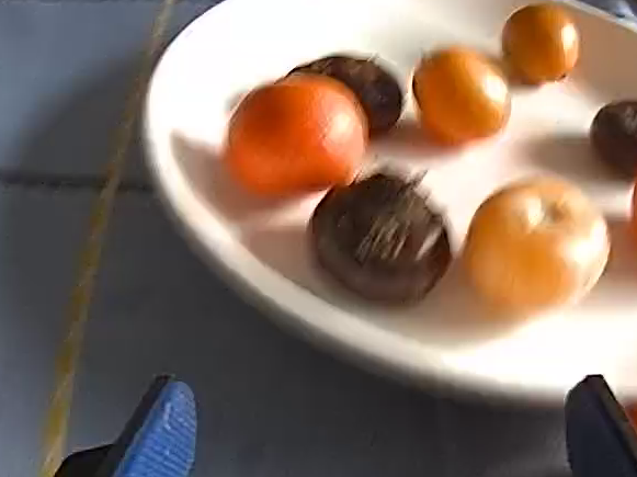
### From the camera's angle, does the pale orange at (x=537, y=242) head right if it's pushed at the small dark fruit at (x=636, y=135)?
yes

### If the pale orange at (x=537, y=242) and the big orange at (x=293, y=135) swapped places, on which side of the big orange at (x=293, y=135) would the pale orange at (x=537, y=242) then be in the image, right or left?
left

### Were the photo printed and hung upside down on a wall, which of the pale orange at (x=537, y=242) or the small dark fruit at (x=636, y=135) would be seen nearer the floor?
the small dark fruit

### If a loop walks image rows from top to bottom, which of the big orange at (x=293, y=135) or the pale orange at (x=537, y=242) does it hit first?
the big orange

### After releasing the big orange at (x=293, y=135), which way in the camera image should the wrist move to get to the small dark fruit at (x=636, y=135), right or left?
right

